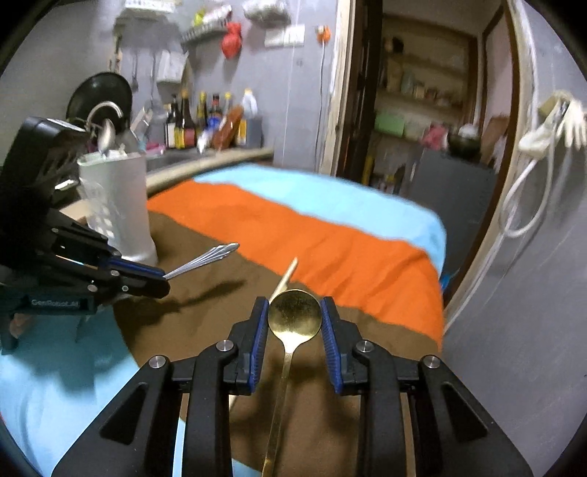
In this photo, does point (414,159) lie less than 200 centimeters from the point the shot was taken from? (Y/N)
Y
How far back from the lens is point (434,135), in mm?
1269 millimeters
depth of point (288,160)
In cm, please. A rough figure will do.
87 centimeters
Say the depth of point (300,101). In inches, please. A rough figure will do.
29 inches
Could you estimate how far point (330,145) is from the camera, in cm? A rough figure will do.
77 centimeters
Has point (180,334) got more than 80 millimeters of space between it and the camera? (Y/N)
Y
